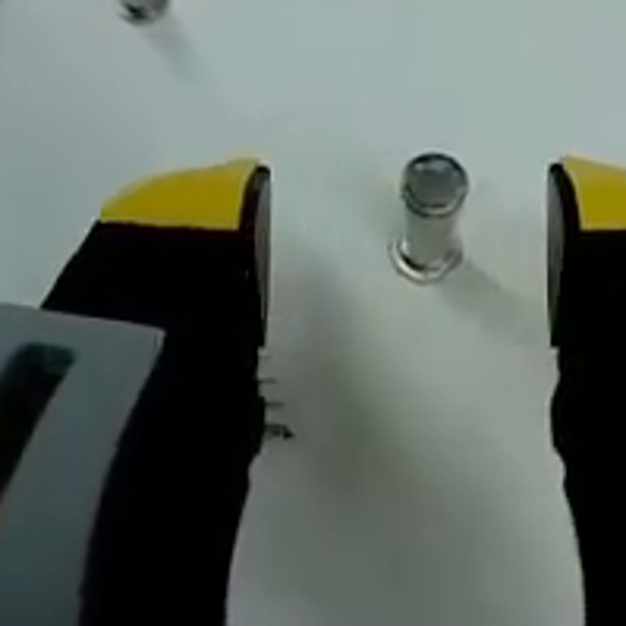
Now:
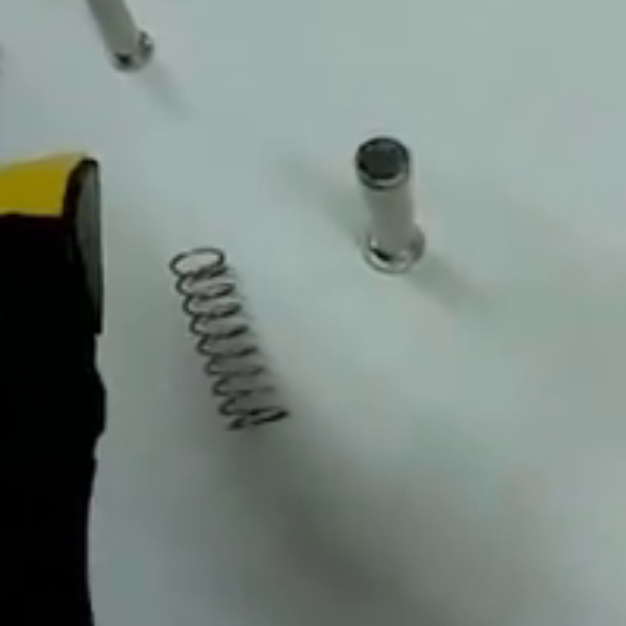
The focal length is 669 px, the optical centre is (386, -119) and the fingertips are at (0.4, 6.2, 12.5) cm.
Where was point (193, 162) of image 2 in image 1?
[205, 129]
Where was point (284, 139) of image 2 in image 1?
[309, 116]
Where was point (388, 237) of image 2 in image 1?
[424, 246]
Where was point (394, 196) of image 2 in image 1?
[444, 220]
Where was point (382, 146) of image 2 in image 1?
[434, 164]
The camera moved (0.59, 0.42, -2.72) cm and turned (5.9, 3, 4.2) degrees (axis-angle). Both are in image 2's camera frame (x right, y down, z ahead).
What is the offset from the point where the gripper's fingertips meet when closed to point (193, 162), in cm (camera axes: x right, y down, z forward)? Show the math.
In image 1: (205, 129)
Lens distortion: too large to triangulate
Estimated depth ≈ 18.8 cm
Right of the camera ≈ -6.0 cm
Down from the camera ≈ 8.7 cm
From the fingertips = (right, down, depth) − fingertips = (-6.0, 8.7, 18.8) − (0.4, 6.2, 12.5) = (-6.4, 2.5, 6.3) cm
Would the fingertips close on that exact spot? no
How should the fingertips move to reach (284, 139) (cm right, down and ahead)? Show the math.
In image 1: (309, 116)
Lens distortion: too large to triangulate
Estimated depth ≈ 19.4 cm
Right of the camera ≈ -3.2 cm
Down from the camera ≈ 8.0 cm
From the fingertips = (right, down, depth) − fingertips = (-3.2, 8.0, 19.4) − (0.4, 6.2, 12.5) = (-3.6, 1.8, 6.9) cm
Would the fingertips close on that exact spot? no
